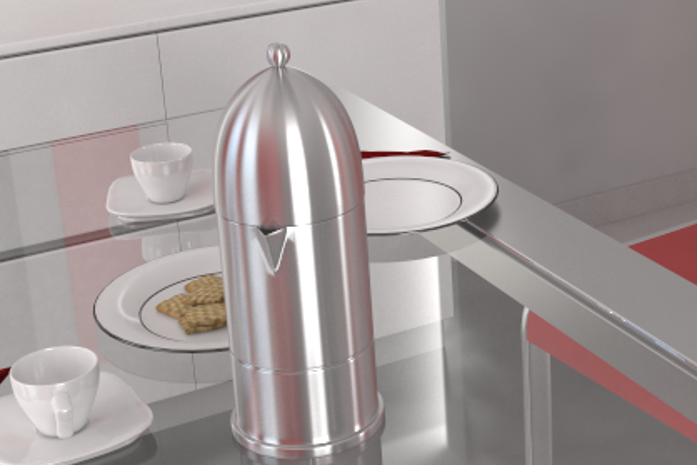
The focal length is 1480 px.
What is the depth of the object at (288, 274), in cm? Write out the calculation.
Endpoints: (277, 43), (311, 455)
Physical span ≈ 29.5 cm
Apparent span = √((311 - 277)² + (455 - 43)²) = 413 px
Depth = focal length × physical span / apparent span = 1480 × 29.5 / 413 = 105.7 cm
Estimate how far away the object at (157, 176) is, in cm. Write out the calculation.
Endpoints: (131, 165), (192, 165)
Physical span ≈ 6.2 cm
Apparent span = 192 - 131 = 61 px
Depth = focal length × physical span / apparent span = 1480 × 6.2 / 61 = 150.4 cm
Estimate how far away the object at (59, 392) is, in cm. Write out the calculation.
Endpoints: (60, 346), (60, 438)
Physical span ≈ 6.7 cm
Apparent span = 438 - 346 = 92 px
Depth = focal length × physical span / apparent span = 1480 × 6.7 / 92 = 107.8 cm
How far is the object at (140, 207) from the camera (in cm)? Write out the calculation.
Endpoints: (105, 201), (213, 194)
Physical span ≈ 11.0 cm
Apparent span = √((213 - 105)² + (201 - 194)²) = 108 px
Depth = focal length × physical span / apparent span = 1480 × 11.0 / 108 = 150.7 cm
